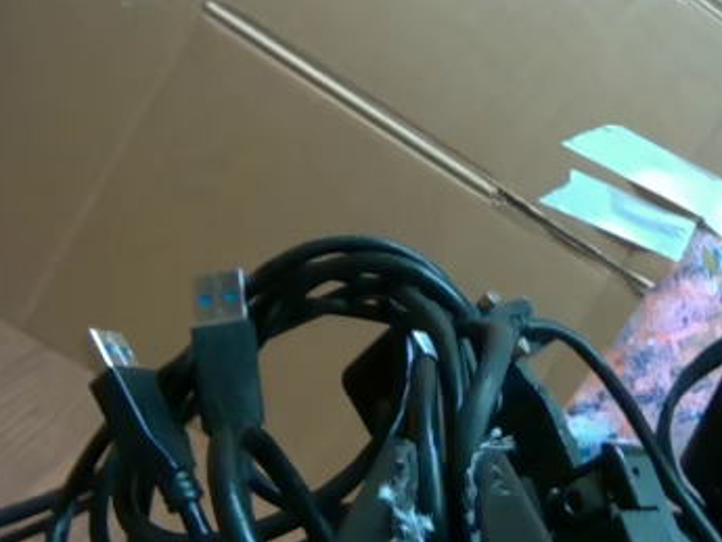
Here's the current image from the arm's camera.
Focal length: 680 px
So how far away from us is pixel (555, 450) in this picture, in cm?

Approx. 19.9 cm.

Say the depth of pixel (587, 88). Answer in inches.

Approx. 28.8 in.

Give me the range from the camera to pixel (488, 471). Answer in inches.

Approx. 3.2 in.

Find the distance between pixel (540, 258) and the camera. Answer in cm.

Approx. 77.7 cm.

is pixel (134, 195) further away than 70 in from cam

No.

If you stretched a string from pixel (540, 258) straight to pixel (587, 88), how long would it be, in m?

Approx. 0.201 m.

